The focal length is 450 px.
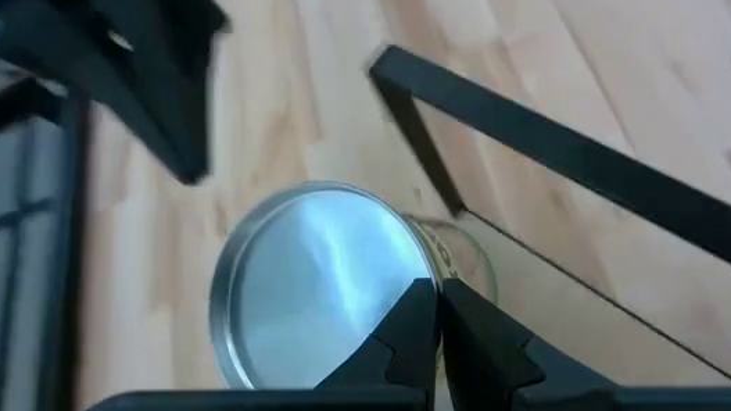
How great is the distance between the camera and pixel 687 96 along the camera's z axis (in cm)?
27.0

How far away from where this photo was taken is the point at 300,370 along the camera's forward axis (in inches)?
5.02

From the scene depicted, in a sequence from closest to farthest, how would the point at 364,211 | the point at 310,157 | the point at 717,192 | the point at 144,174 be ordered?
the point at 364,211, the point at 717,192, the point at 310,157, the point at 144,174

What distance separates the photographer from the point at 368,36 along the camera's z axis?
1.270ft

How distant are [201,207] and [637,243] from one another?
327 mm

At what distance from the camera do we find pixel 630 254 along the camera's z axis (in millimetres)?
250

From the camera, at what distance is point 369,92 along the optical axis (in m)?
0.366

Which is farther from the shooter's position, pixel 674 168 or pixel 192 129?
pixel 674 168

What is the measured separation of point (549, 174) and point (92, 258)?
1.284 ft

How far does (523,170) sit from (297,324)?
0.213m

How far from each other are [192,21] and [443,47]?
0.214 meters

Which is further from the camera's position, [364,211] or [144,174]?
[144,174]

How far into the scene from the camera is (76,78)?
17.5 cm

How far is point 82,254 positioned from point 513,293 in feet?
1.242

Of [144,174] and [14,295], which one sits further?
[14,295]

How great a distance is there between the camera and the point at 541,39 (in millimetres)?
323

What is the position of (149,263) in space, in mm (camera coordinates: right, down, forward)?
(-181, 49, 387)

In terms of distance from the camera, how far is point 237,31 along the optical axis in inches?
17.87

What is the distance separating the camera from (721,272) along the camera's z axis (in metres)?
0.229

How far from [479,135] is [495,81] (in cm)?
4.4

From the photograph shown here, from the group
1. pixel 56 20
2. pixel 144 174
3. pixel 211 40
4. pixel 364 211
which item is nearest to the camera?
pixel 364 211

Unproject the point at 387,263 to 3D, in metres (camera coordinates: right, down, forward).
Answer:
(0.006, 0.016, 0.121)

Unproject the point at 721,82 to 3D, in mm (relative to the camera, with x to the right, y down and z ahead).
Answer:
(221, -76, 265)
